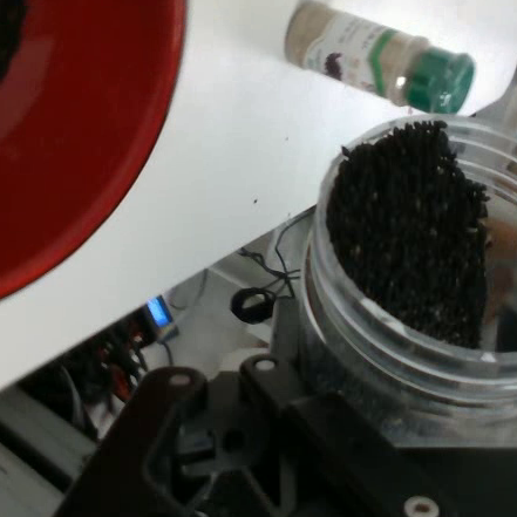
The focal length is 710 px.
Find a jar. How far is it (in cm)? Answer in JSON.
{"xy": [394, 65], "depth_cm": 37.7}
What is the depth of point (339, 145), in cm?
52.4
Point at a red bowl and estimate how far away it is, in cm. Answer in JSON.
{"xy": [15, 190], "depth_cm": 24.4}
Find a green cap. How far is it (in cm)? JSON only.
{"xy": [441, 76], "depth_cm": 36.6}
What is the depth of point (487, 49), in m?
0.709
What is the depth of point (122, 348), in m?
0.742
